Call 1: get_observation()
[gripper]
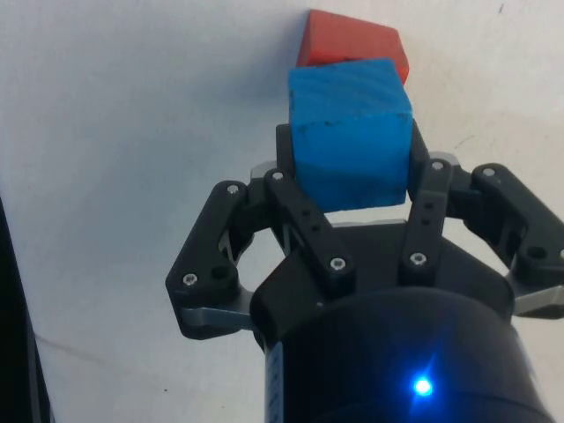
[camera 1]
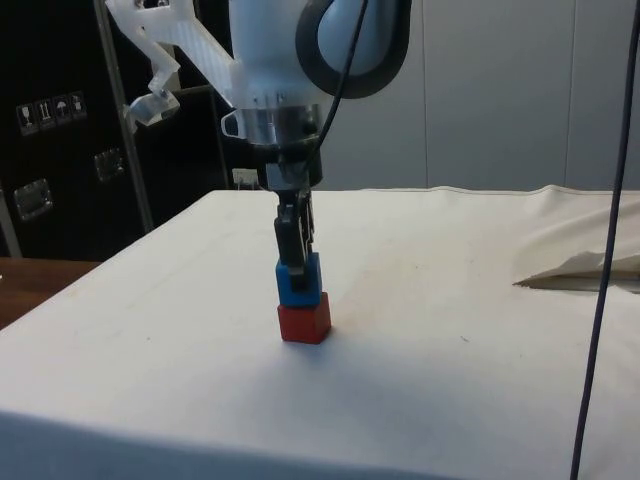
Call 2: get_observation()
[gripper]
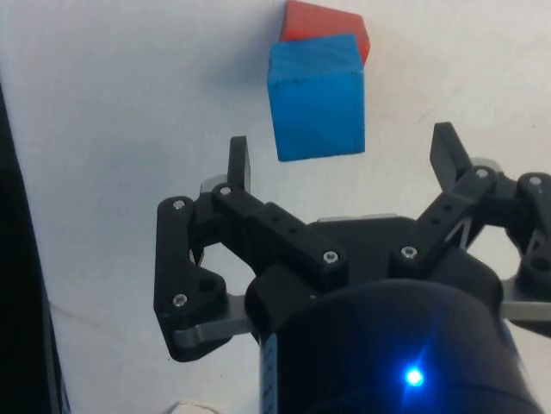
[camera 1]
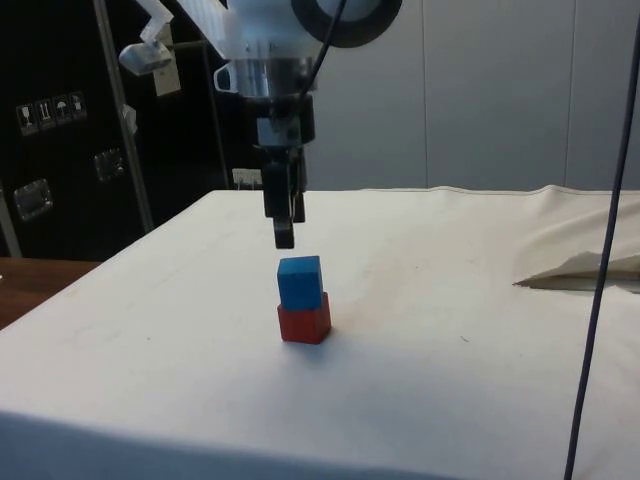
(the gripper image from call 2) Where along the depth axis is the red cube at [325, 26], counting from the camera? Depth: 312mm.
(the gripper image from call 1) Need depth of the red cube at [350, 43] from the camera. About 268mm.
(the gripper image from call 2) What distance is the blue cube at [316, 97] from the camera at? That's 247mm.
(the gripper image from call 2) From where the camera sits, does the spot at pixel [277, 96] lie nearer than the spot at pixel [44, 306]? Yes.
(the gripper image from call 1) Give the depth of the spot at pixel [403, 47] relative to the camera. Maybe 305mm.
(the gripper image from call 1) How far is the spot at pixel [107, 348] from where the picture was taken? The depth is 507mm.
